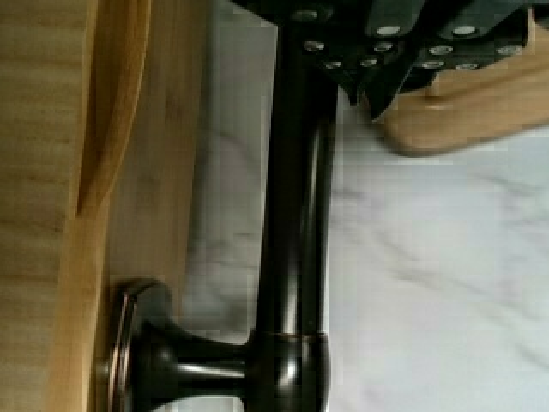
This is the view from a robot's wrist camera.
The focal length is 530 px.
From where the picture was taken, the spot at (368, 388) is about 25 centimetres away.
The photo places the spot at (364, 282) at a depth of 25 centimetres.
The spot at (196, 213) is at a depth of 26 centimetres.
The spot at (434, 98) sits 24 centimetres from the camera.
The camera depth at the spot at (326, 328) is 25 centimetres.
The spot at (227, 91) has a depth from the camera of 26 centimetres.
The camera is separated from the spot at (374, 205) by 25 centimetres.
